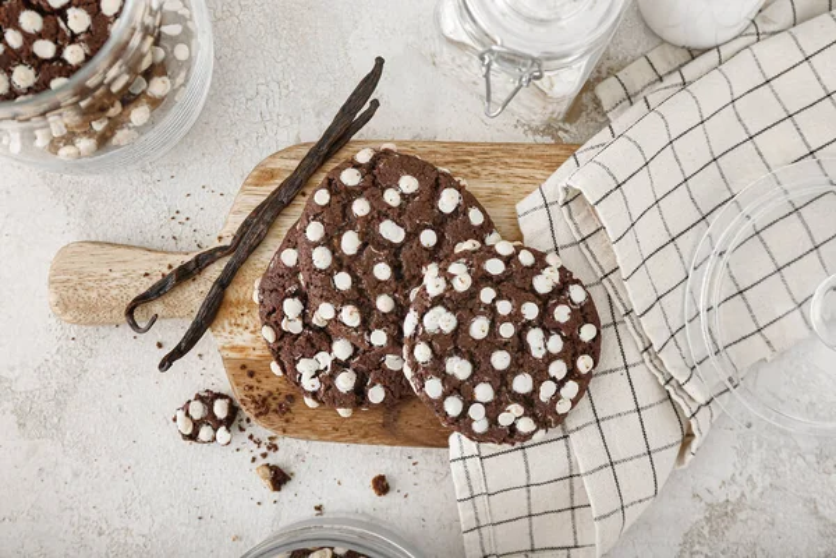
Determine the physical width of the broken cookie piece at x=206, y=419. 2.8 cm
The wooden cutting board at x=237, y=321 width? 12.3 cm
Can you estimate how far the wooden cutting board at x=237, y=321 is from the vanilla bean pod at x=257, y=222? 4.4 cm
What is the maximum extent of the vanilla bean pod at x=257, y=222? 16.4 cm
